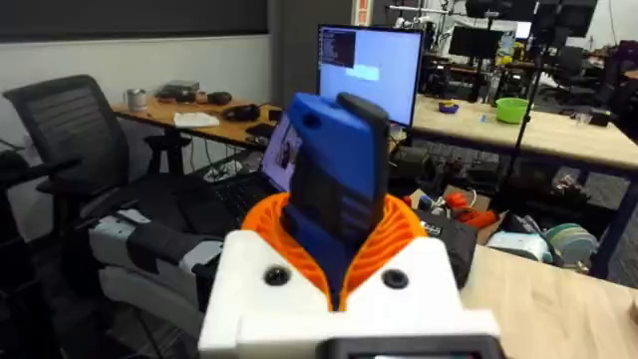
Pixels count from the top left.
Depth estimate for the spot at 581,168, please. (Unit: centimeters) 184.7 cm
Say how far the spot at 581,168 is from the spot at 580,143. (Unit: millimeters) 227 mm
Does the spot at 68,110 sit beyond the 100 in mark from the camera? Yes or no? No
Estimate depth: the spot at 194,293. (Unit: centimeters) 41.5 cm
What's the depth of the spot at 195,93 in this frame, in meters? 2.138 m
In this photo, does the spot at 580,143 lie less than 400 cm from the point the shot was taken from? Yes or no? Yes
